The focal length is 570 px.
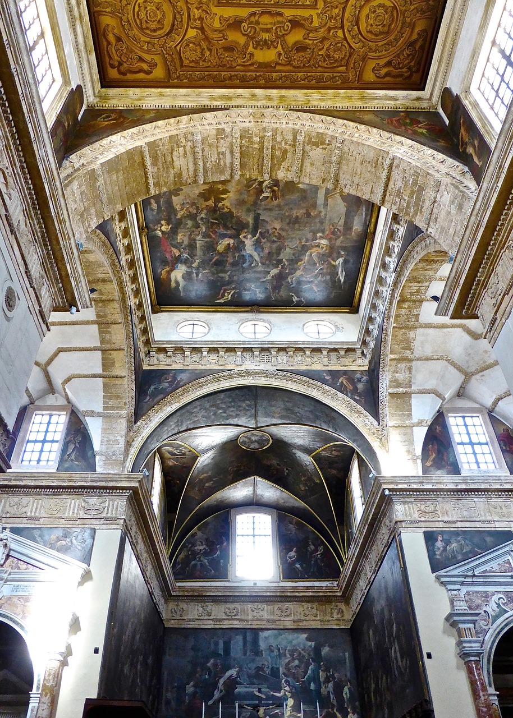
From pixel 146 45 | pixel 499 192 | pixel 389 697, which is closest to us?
pixel 499 192

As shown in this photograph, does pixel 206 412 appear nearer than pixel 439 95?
No

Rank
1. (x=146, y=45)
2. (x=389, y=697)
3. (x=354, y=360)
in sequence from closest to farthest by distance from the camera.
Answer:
(x=146, y=45) < (x=389, y=697) < (x=354, y=360)

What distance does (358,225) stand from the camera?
13.7 metres

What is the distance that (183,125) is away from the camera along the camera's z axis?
965 cm

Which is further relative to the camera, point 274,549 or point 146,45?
point 274,549

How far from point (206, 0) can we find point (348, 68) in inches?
105

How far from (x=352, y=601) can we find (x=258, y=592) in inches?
117

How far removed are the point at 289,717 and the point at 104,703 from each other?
8.54 m

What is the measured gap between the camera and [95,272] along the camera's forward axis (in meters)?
12.1

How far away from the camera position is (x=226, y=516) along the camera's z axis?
65.6ft

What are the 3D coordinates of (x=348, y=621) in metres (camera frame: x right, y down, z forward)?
(2.80, 8.03, 17.34)

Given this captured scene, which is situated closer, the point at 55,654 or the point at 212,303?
the point at 55,654

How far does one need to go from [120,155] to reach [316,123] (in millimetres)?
3362

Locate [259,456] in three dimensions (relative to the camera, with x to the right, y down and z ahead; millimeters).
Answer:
(83, 3203, 18578)

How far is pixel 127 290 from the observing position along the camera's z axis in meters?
13.2

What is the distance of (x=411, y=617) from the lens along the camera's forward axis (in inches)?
427

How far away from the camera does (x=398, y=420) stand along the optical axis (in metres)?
13.8

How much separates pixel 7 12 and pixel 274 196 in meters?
8.04

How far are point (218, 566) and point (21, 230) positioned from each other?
48.3 ft

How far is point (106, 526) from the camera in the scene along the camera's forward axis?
1190 centimetres

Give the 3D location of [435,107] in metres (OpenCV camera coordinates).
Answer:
(3.17, -4.44, 10.03)

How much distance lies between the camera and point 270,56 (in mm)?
9867
